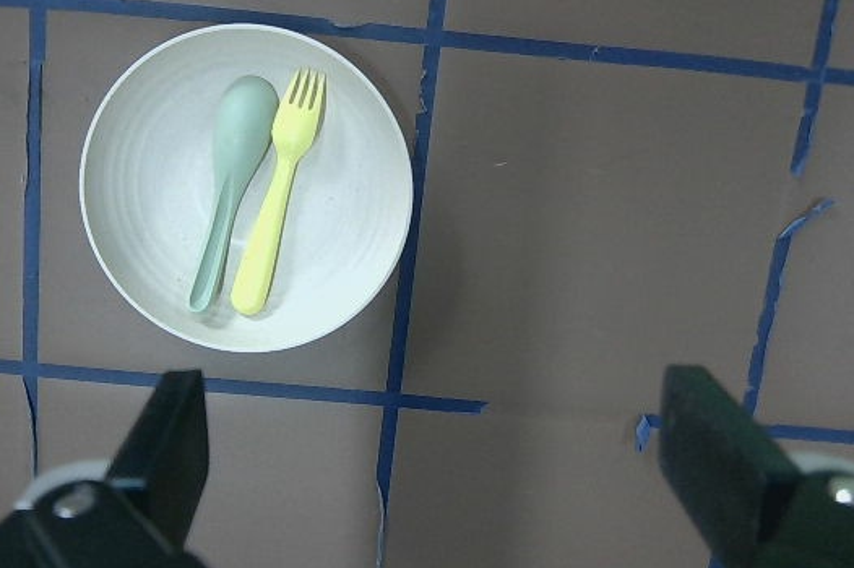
Prompt: How big a vertical shift, in the gripper's own frame, aims the gripper at the spoon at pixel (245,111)? Use inches. Tell me briefly.
Response: Shift 1.3 inches up to line up.

Prompt: Please estimate the fingertips' distance from the plate at pixel (145,174). Use inches. Tell me briefly.
Response: About 13.5 inches.

Prompt: The fork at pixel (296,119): lateral and vertical shift needed to align the TCP? Use inches. Tell me briefly.
Response: Jog 2.6 inches to the left and 1.1 inches up.

